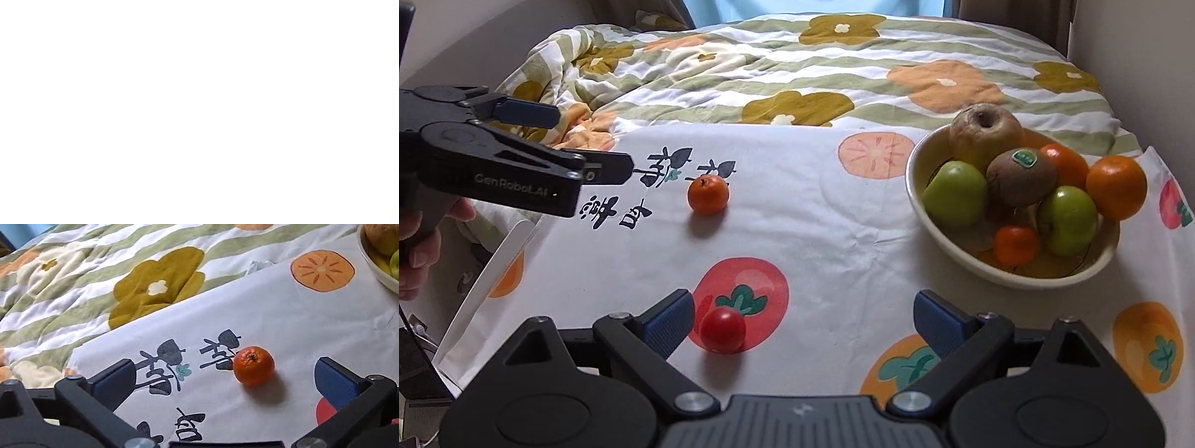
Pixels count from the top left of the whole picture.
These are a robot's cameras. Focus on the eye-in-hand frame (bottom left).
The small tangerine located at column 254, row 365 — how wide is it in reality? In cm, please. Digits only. 3.8
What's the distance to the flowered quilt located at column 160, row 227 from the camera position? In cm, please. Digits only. 90.7
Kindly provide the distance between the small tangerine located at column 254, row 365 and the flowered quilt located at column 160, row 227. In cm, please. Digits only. 74.6
